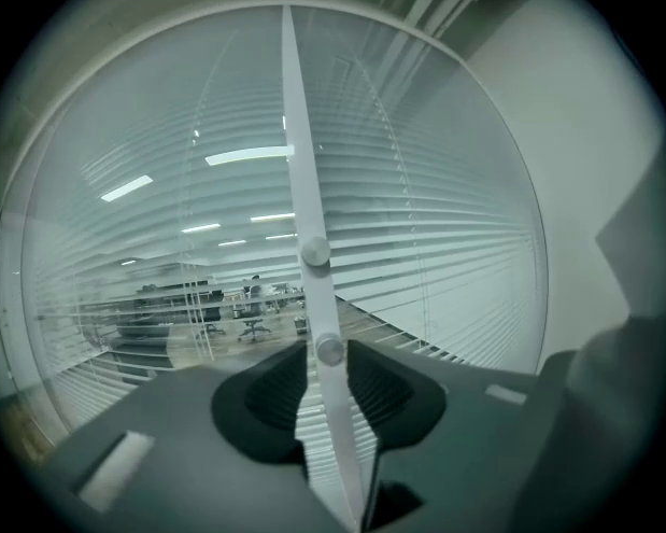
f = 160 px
[request] Seen from the camera, which is farther off, the surface at (349, 181) or the surface at (289, 154)?
[reply] The surface at (349, 181).
[request] What depth would a depth sensor at the camera report for the surface at (260, 196)?
[reply] Approximately 17.8cm.
[request] Give the depth of the surface at (291, 216) relative to the camera.
[reply] Approximately 18.6cm.
[request] In this picture, how far from the camera is the surface at (315, 201)?
[reply] Approximately 16.8cm.
[request] For the log: distance between the surface at (289, 154) and the surface at (285, 132)?
[reply] Approximately 3.6cm.
[request] is the surface at (213, 257) further away than 7cm from cam
[reply] Yes.
